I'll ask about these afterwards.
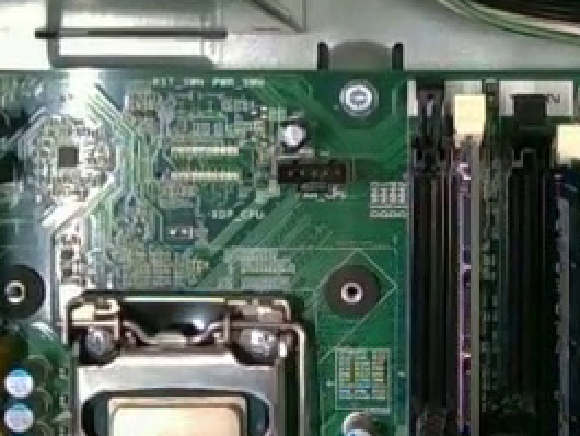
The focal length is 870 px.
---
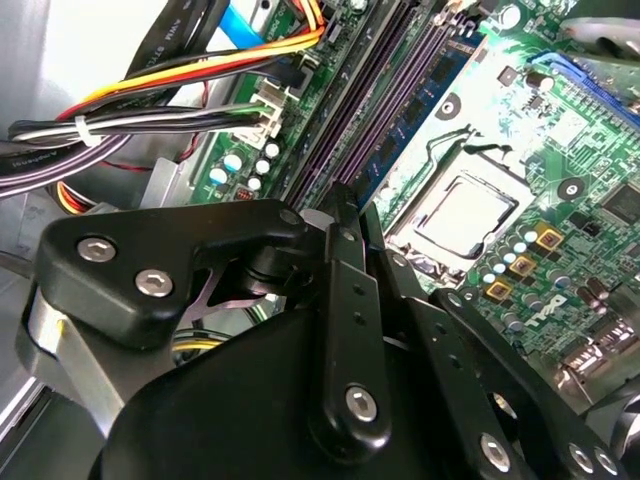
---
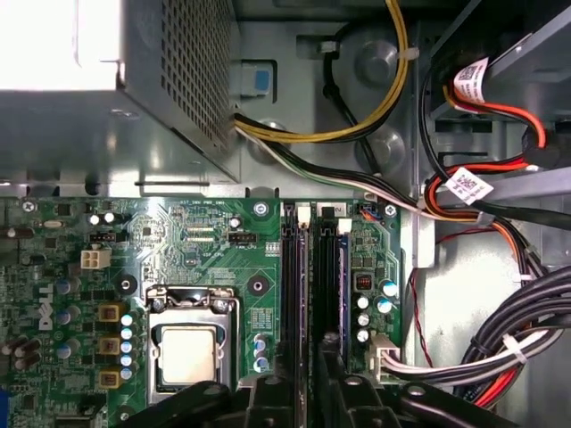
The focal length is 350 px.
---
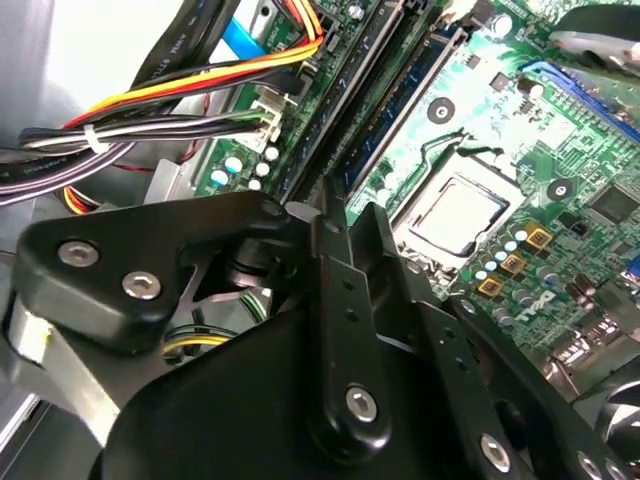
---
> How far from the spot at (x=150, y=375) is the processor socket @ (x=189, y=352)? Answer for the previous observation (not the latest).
Close to 26 mm.
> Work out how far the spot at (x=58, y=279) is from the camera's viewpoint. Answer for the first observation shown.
206 mm or so.
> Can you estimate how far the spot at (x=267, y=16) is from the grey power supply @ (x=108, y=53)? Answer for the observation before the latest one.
Somewhere around 177 mm.
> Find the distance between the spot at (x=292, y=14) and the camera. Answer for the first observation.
181 mm, roughly.
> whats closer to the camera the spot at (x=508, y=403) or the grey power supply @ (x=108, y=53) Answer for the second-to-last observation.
It looks like the grey power supply @ (x=108, y=53) is nearer.
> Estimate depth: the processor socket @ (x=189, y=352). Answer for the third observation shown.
193 mm.
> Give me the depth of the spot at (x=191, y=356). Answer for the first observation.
Its depth is about 199 mm.
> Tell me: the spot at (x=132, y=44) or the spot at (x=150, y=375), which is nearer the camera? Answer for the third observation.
The closer one is the spot at (x=132, y=44).
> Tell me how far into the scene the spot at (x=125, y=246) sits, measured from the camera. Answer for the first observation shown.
About 203 mm from the camera.
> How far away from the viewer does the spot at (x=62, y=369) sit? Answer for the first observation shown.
Estimated at 207 mm.
